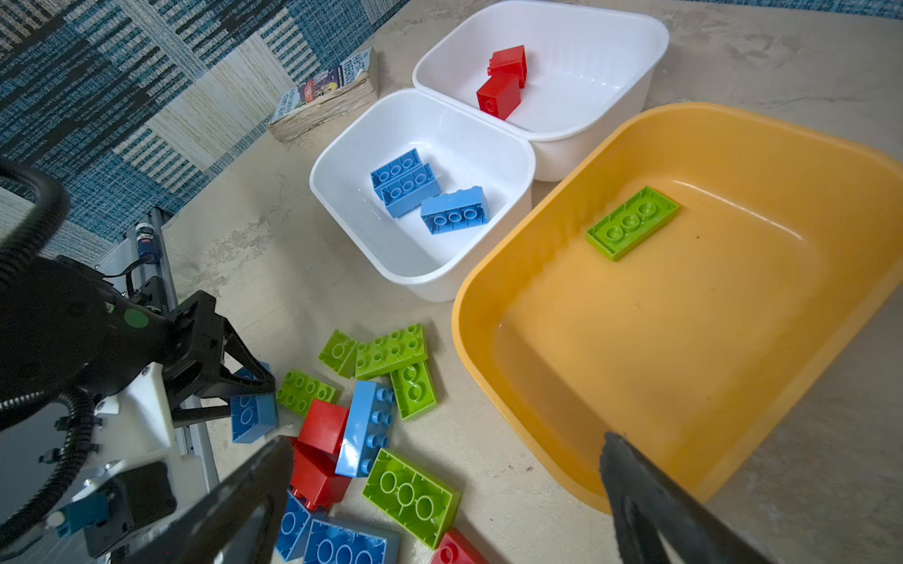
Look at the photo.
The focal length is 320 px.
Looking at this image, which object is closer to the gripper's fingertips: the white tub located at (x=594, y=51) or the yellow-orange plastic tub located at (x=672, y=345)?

yellow-orange plastic tub

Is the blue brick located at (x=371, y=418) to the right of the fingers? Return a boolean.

false

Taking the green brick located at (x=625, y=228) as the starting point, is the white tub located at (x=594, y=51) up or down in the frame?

up

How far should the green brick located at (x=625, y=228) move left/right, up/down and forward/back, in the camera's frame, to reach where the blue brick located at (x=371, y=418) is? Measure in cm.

left: 20.3 / down: 14.0 / back: 1.0

